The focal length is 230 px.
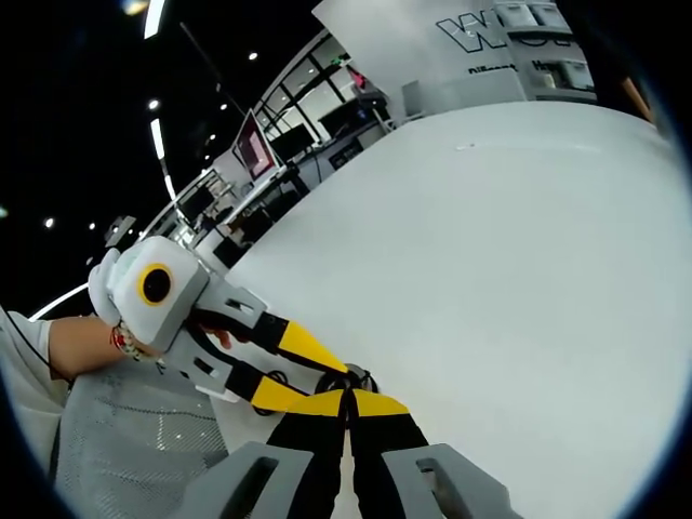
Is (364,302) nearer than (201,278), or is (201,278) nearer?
(201,278)

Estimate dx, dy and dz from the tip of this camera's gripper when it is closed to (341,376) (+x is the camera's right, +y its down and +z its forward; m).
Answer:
(-0.009, 0.003, 0.015)

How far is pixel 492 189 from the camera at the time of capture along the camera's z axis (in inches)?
8.70

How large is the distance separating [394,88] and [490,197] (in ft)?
7.640

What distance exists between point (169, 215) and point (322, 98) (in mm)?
4148

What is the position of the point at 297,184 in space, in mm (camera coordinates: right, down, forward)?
(-195, -364, 823)

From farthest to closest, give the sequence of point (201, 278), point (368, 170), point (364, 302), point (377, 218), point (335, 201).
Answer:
1. point (368, 170)
2. point (335, 201)
3. point (377, 218)
4. point (364, 302)
5. point (201, 278)

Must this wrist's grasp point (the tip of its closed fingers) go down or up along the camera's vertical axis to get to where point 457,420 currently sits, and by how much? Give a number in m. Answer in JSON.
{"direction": "down", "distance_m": 0.018}

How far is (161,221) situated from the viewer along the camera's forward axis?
3.864 meters

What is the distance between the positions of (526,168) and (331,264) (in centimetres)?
30.4

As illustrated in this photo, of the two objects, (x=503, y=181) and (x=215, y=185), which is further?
(x=215, y=185)

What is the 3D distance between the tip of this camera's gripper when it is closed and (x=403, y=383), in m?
0.035

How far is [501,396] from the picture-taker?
9.4 centimetres

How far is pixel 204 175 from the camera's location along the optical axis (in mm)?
4211

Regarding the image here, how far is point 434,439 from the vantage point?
0.321ft

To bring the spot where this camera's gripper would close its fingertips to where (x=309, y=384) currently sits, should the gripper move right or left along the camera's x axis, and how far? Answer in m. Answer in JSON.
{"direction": "left", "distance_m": 0.036}

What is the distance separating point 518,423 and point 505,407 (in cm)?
1.4

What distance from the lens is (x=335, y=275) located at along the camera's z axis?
26.7 cm

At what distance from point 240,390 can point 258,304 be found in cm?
6.3

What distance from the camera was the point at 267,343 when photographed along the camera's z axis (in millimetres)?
141

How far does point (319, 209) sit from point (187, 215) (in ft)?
10.937

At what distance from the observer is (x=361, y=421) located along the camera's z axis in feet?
0.241

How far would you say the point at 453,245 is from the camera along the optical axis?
0.198 m

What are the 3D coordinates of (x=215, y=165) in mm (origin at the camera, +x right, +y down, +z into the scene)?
(-3106, -2626, 4244)

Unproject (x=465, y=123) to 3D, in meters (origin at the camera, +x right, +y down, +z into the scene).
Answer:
(0.335, -0.440, 0.479)

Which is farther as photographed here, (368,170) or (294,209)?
(294,209)

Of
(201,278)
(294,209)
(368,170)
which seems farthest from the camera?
(294,209)
